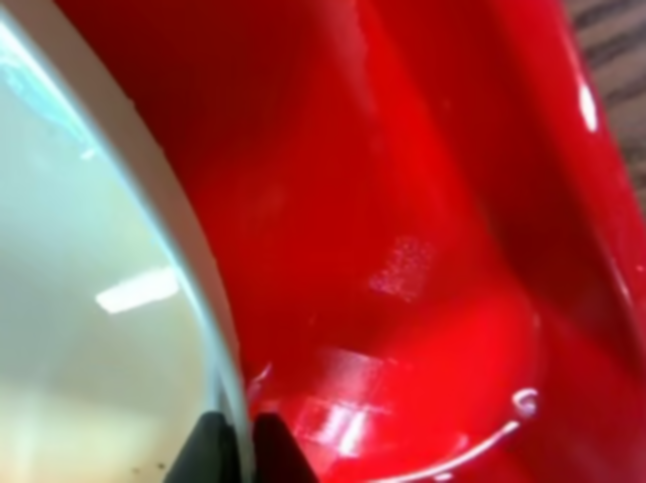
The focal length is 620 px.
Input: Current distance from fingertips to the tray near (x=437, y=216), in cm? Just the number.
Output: 4.6
